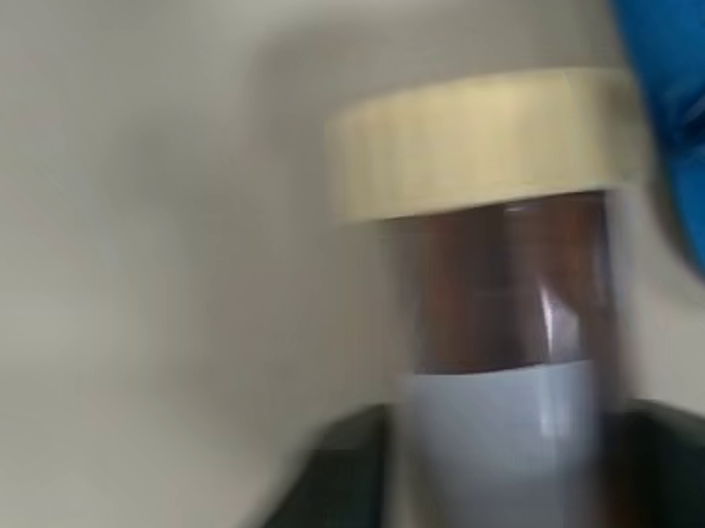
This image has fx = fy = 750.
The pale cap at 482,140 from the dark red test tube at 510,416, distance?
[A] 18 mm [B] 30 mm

B

